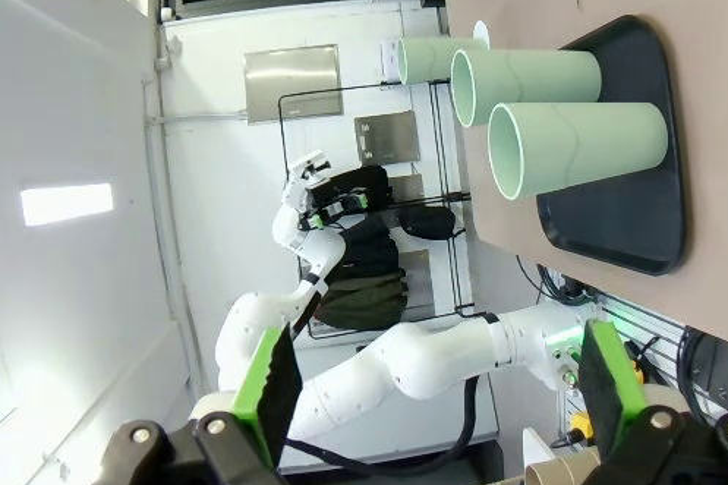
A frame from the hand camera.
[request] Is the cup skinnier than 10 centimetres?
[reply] Yes
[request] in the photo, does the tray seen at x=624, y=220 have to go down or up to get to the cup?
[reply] Up
